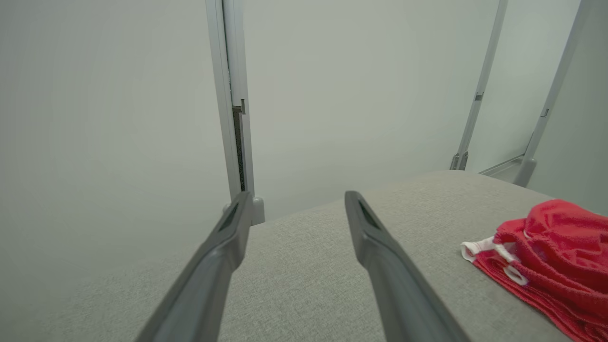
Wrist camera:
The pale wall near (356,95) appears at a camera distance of 691 mm.
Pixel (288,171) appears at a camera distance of 681 mm.
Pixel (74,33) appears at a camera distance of 361 mm.
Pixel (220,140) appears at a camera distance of 554 mm.
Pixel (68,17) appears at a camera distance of 349 mm.
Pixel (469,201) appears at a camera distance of 419 mm.
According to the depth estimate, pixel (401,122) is 830 mm from the camera.
